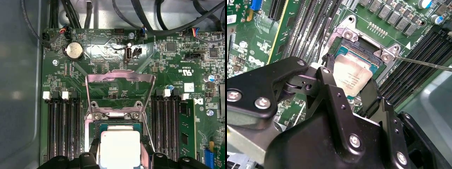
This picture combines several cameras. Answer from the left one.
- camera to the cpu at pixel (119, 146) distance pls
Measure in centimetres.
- Approx. 14.9 centimetres.
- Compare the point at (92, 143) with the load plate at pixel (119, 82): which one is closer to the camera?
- The point at (92, 143).
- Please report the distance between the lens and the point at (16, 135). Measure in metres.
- Approx. 0.124 metres.
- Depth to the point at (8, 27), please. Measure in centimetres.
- Approx. 11.3 centimetres.
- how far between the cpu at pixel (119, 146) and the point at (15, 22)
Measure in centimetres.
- Approx. 15.5 centimetres.
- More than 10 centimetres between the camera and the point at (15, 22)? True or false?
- True.
